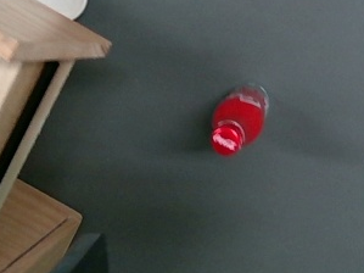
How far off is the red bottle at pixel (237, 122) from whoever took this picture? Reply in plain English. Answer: Somewhere near 45.0 cm.
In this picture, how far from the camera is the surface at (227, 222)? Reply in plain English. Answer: About 64.6 cm from the camera.
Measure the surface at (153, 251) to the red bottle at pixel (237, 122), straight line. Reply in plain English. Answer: About 30.0 cm, straight-line.
